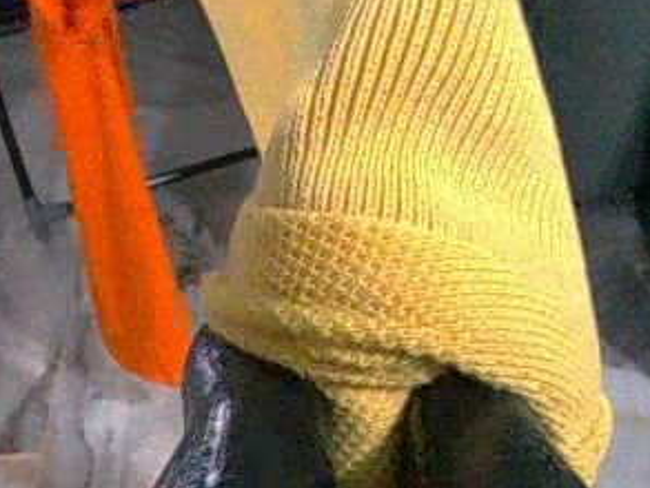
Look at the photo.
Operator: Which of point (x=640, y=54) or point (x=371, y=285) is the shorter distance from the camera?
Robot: Point (x=371, y=285)
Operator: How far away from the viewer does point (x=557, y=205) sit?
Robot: About 0.098m
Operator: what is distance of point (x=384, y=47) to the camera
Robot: About 0.096m
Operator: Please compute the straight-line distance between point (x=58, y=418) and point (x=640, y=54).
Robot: About 0.760m
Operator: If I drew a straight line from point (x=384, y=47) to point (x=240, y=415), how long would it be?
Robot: About 0.045m
